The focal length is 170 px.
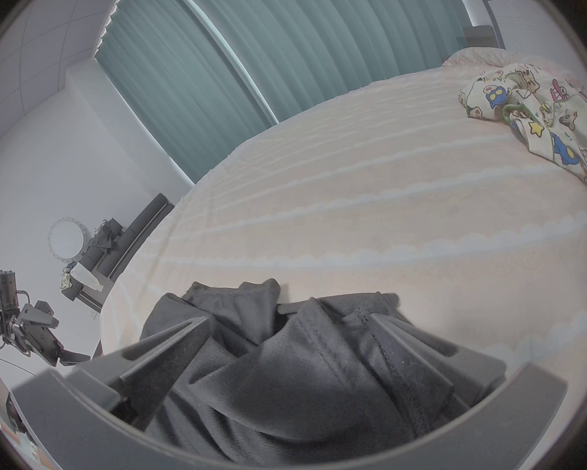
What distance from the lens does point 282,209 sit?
244 mm

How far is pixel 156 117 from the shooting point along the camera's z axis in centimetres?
145.0

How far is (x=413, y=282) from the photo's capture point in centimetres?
10.2

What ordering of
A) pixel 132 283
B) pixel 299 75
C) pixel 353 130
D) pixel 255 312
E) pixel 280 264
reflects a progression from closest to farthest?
1. pixel 255 312
2. pixel 280 264
3. pixel 353 130
4. pixel 132 283
5. pixel 299 75

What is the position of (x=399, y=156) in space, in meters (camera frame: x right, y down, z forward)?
(0.141, -0.102, 0.196)

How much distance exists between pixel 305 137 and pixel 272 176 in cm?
19.9

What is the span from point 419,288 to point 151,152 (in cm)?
267.7

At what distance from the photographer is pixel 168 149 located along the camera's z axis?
1.799m

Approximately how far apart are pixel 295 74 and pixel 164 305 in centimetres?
157.0

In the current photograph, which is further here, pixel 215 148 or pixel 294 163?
pixel 215 148

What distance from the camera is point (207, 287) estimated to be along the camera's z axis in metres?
0.188

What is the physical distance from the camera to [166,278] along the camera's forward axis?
28.7 centimetres

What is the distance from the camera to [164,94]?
1.235m

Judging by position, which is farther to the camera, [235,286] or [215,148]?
[215,148]

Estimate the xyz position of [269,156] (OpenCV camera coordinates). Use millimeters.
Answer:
(-71, -236, 493)

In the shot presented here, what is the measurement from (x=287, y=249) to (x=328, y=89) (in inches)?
57.07

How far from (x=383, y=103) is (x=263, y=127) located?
1.347 meters

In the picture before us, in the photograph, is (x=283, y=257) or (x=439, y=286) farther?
(x=283, y=257)

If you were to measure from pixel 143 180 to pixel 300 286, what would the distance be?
2.518m

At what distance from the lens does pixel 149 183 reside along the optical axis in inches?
67.18

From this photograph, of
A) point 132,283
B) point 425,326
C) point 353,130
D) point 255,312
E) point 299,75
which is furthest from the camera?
point 299,75

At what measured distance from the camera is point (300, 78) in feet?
3.418

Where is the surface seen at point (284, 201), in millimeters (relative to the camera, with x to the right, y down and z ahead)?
(-13, -50, 257)
